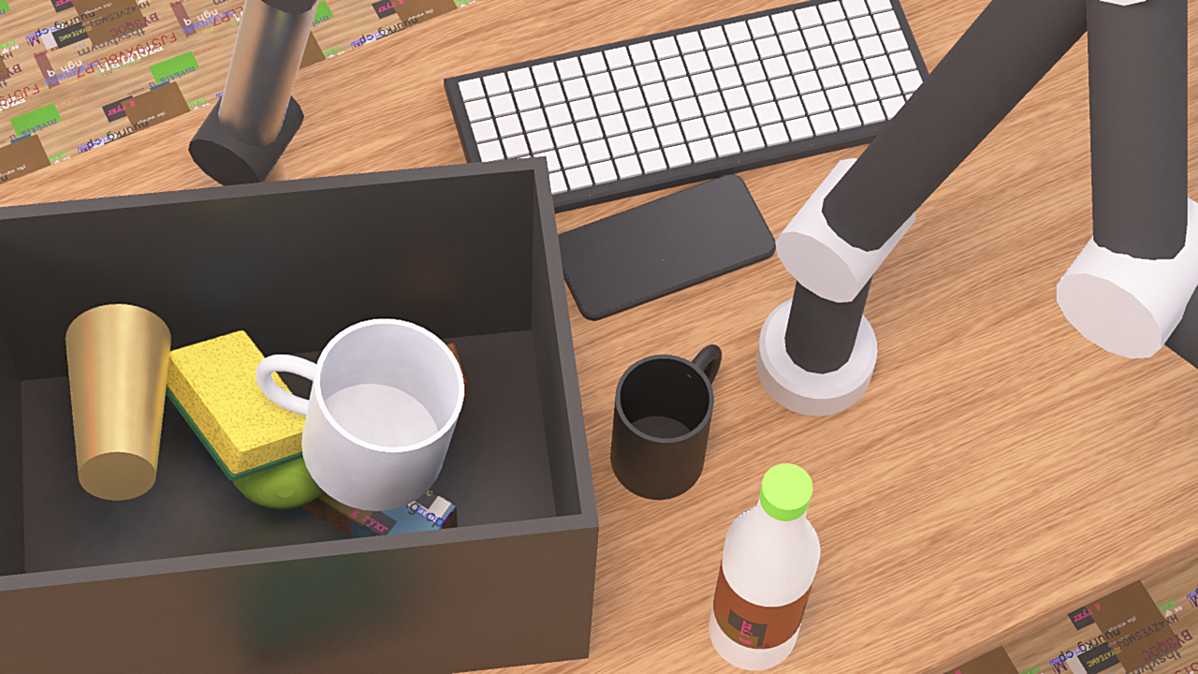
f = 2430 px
estimated depth of the mug at pixel [665, 413]	171 cm
the bottle at pixel [766, 574] z-depth	150 cm
distance from the mug at pixel [665, 413] to the cup at pixel [117, 397]	41 cm
the spot at [773, 105] vs the cup at pixel [117, 397] closest	the cup at pixel [117, 397]
Euclidean distance the bottle at pixel [766, 574] to the spot at [336, 264]	36 cm
